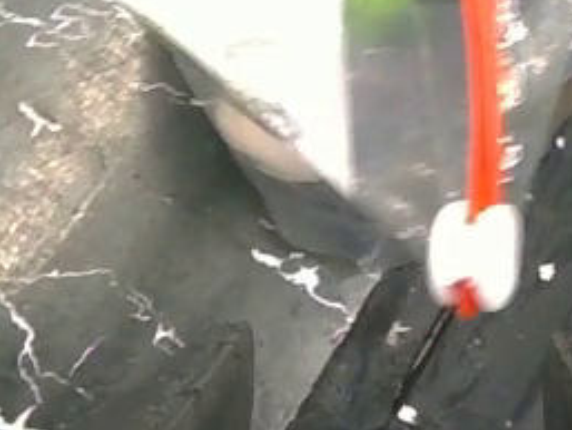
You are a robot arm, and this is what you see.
### How far back from the lens is point <274, 284>?
35.1 cm

### Would point <119, 284> be more than 20 cm from the camera in this shot? (Y/N)
Y

### Tell me the distance from the viewpoint to point <154, 252>.
34.7 cm

### Give me the depth of point <121, 110>.
35.2 cm

### From the camera's point of view, is point <217, 223> more than 20 cm away? (Y/N)
Y

### How far away does point <248, 257> sit from the point where this was shot?
35.1 cm

